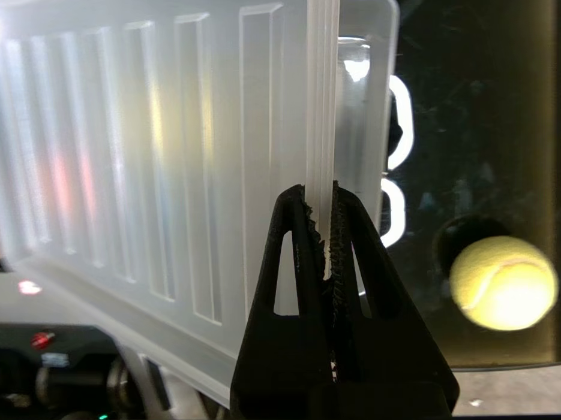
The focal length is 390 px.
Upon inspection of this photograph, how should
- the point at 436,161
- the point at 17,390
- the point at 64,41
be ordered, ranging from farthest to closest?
the point at 17,390 > the point at 436,161 > the point at 64,41

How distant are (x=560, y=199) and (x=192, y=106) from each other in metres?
0.268

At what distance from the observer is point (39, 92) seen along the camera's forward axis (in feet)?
0.808

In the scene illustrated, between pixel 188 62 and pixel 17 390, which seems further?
pixel 17 390

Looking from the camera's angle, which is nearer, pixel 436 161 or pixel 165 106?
pixel 165 106

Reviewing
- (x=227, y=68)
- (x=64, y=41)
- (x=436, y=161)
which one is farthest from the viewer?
(x=436, y=161)

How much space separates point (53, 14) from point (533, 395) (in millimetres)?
1011

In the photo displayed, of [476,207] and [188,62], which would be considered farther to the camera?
[476,207]

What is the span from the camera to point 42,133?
253mm

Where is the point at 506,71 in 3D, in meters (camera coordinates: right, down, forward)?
(0.155, -0.095, 0.264)

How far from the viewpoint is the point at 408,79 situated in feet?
0.912

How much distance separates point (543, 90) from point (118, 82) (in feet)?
0.900

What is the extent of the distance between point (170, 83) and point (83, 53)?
71 millimetres

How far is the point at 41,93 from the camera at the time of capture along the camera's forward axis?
9.69 inches

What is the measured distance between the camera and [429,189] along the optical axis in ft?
0.973

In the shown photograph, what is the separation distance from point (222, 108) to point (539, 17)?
224mm

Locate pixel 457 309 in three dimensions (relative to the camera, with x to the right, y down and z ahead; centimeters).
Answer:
(14.5, 8.1, 31.4)

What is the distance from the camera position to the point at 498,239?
0.270 meters

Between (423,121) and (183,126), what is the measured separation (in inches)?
7.11

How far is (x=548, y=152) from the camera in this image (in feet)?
0.899

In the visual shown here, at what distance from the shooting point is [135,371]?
0.609 metres

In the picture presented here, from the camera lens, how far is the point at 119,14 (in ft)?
0.645

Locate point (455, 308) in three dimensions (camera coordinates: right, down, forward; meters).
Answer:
(0.143, 0.081, 0.314)
